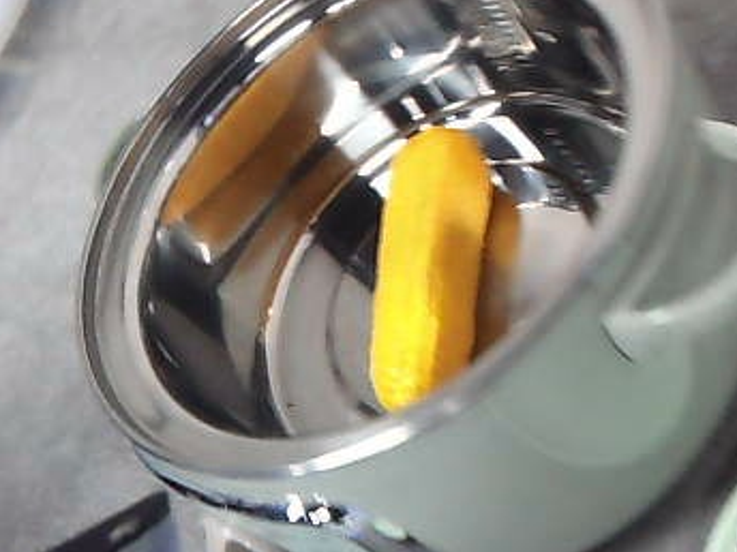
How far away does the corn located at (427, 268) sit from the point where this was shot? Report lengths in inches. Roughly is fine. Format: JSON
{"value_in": 15}

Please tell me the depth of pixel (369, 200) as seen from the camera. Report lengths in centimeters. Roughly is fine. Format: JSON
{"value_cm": 44}

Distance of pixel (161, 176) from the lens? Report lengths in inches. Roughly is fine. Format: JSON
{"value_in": 16}

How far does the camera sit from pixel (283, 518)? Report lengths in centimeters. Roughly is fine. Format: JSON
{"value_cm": 30}

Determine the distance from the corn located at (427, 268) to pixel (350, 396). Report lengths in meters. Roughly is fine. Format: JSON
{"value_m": 0.07}

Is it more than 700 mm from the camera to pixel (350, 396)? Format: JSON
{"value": false}

